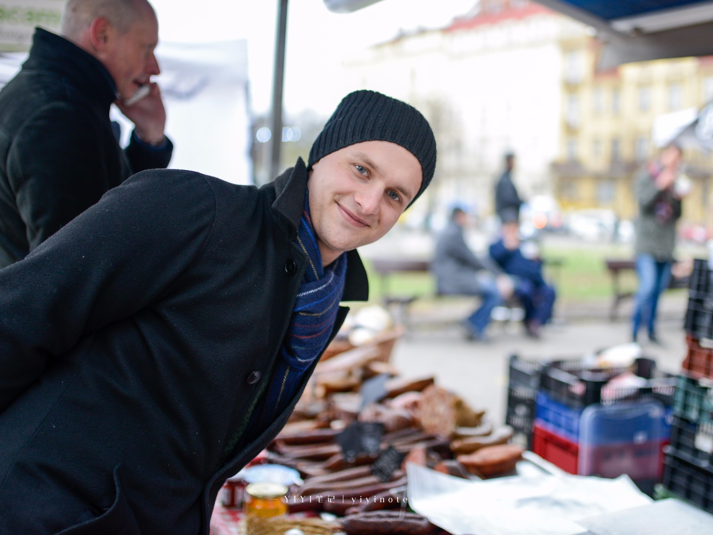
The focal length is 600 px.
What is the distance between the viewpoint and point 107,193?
49.9 inches

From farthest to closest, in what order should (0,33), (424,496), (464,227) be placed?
(464,227)
(0,33)
(424,496)

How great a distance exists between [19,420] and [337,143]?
36.3 inches

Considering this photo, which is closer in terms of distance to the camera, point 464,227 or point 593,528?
point 593,528

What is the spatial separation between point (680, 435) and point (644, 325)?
5589mm

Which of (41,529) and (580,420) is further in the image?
(580,420)

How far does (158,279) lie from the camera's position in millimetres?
1235

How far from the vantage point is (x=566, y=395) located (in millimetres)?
3134

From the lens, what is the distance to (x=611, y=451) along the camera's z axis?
3044mm

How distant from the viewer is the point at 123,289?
121 centimetres

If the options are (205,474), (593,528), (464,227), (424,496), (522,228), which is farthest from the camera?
(522,228)

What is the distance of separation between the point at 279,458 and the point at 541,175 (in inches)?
1549

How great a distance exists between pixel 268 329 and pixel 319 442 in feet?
4.95

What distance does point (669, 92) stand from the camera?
126ft

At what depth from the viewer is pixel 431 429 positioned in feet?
9.28

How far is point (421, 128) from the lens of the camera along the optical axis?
58.9 inches

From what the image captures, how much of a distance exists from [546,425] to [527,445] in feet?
0.77

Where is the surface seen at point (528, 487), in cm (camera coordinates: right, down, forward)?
(61, 78, 215)

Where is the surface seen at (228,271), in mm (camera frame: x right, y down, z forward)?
(-280, 8, 1310)

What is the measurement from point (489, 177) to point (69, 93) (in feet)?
111

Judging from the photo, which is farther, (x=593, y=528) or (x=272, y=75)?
(x=272, y=75)

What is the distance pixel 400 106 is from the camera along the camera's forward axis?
149 centimetres

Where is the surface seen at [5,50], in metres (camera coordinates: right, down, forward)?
(-1.77, -1.09, 3.02)
